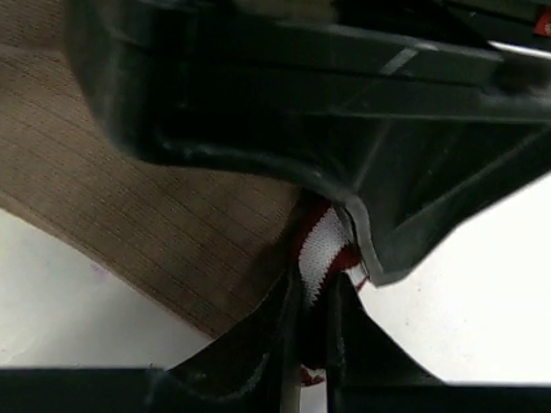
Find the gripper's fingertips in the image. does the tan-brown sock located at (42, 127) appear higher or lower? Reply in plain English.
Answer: In the image, the tan-brown sock located at (42, 127) appears higher than the gripper's fingertips.
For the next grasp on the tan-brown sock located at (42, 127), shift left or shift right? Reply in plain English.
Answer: With the gripper as reference, the tan-brown sock located at (42, 127) sits to the left.
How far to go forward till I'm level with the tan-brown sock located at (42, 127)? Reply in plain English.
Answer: Along where the gripper points, the separation between its tips and the tan-brown sock located at (42, 127) is 1.8 cm.
